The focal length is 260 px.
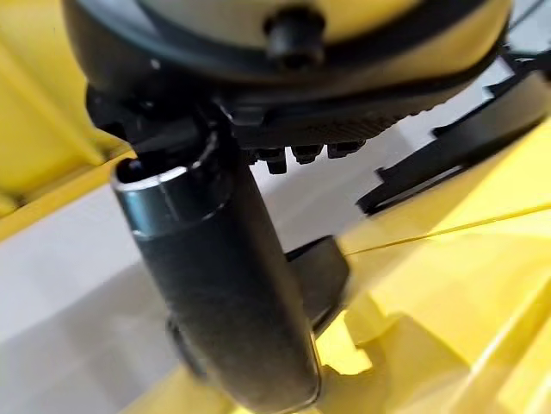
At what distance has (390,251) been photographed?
7.58 inches

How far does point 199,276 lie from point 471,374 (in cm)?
10.6

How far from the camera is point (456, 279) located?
0.135m

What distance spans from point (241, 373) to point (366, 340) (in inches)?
3.20

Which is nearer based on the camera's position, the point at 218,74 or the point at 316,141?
the point at 218,74

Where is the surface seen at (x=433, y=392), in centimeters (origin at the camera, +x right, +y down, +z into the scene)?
(5.9, 6.6, 9.6)

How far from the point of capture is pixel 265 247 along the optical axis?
6.7 cm

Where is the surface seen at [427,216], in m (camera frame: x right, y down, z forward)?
(0.123, 0.001, 0.208)

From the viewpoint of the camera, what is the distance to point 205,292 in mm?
64

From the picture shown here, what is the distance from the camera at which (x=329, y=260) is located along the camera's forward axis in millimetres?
151

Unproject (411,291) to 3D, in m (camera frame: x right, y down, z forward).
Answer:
(0.078, 0.043, 0.147)

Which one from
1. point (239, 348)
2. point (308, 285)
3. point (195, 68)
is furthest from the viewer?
point (308, 285)

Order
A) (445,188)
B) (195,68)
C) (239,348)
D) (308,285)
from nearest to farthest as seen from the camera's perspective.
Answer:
(195,68) → (239,348) → (308,285) → (445,188)

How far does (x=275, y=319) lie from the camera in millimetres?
72

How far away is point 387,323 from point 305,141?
111 mm

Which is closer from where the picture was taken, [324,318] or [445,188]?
[324,318]

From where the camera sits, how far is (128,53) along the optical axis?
4.8 centimetres

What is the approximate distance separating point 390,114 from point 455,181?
0.219 meters

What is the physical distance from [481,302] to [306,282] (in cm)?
8.0

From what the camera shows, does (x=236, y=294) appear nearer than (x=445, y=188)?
Yes

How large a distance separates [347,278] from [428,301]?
4.2 cm

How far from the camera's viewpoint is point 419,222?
0.208m

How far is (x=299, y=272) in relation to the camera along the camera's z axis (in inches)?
5.43
